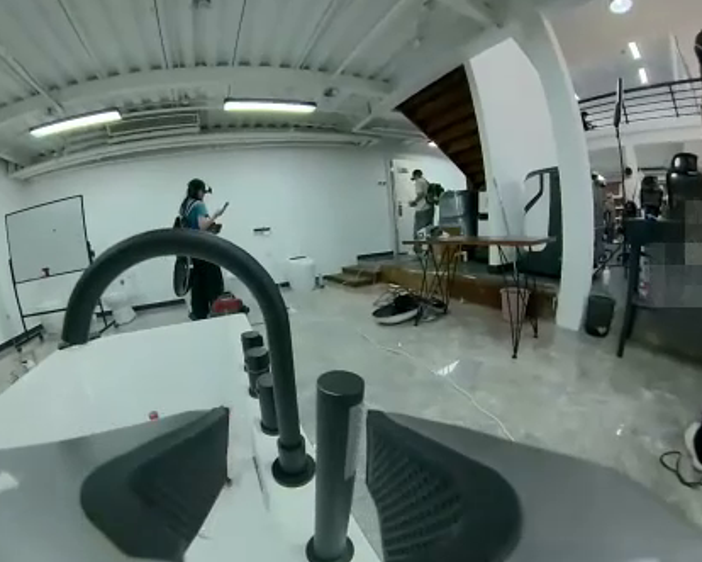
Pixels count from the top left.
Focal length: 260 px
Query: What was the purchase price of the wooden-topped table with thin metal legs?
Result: The price of the table cannot be determined from the photo.
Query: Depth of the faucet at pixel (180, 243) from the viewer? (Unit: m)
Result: I'd estimate 0.19m.
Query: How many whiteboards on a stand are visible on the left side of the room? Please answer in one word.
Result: One
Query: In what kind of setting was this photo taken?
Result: A large indoor workspace
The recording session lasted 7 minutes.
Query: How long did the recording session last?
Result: The recording session lasted 7 minutes.
